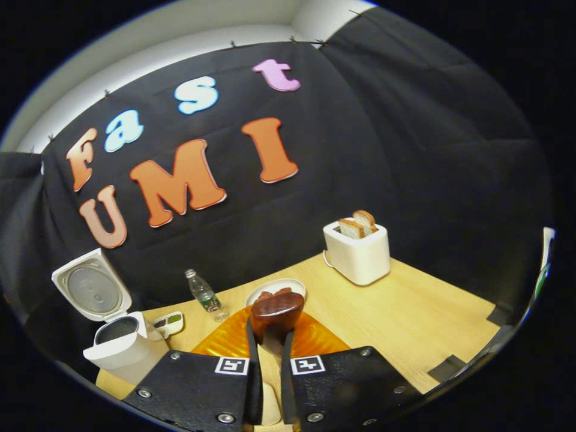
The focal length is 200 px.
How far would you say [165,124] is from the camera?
580mm

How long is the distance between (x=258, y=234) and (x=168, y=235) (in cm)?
36.6

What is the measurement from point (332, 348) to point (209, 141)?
0.763m

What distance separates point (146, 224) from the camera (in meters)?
0.622

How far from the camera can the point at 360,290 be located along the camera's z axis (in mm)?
438

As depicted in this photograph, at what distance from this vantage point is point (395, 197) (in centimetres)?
84.3

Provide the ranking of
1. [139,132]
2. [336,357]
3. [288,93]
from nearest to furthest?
[336,357] → [139,132] → [288,93]

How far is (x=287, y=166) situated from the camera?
720 millimetres

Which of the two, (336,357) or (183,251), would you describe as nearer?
(336,357)

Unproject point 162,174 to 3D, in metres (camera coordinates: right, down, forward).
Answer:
(-0.477, -0.186, 0.611)

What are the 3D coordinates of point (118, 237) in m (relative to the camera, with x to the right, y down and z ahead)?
(-0.738, 0.106, 0.593)

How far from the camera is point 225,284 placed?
0.729 m

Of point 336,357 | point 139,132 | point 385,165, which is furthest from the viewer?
point 385,165

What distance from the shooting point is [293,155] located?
28.35 inches

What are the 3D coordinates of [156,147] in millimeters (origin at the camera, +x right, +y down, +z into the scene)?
(-514, -316, 587)

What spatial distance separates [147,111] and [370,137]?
102.2 centimetres

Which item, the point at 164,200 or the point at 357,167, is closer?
the point at 164,200

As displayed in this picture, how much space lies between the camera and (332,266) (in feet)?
1.986

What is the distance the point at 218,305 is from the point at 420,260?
0.908 m

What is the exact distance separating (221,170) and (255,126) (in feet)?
0.783

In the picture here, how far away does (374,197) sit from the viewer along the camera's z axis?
2.685 ft

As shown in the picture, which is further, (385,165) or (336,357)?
(385,165)

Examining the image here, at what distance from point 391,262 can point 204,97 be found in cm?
97.4
